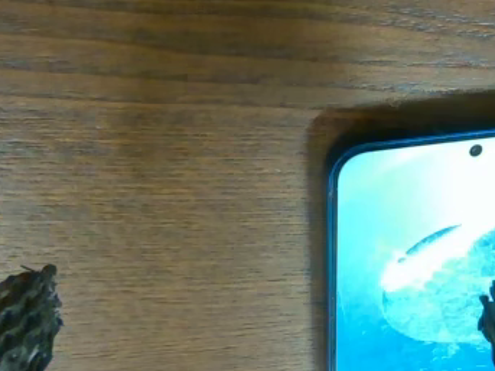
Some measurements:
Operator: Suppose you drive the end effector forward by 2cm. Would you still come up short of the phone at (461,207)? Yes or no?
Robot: Yes.
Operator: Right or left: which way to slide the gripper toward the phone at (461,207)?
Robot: right
